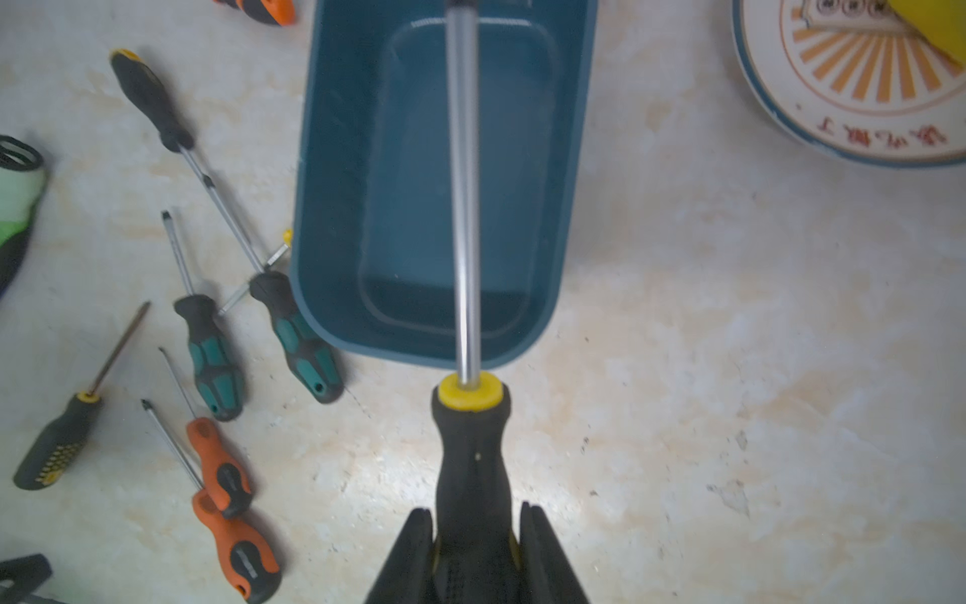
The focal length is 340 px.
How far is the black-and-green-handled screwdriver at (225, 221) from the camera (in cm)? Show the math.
Physical size ≈ 31.4 cm
Edges: (119, 50), (335, 399)
Size in the image = sqrt((335 - 119)^2 + (399 - 50)^2) = 410 px
Depth = focal length * physical size / size in the image = 340 * 31.4 / 410 = 26.0 cm
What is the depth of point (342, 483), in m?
0.28
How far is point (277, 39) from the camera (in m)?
0.28
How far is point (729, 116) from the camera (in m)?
0.23
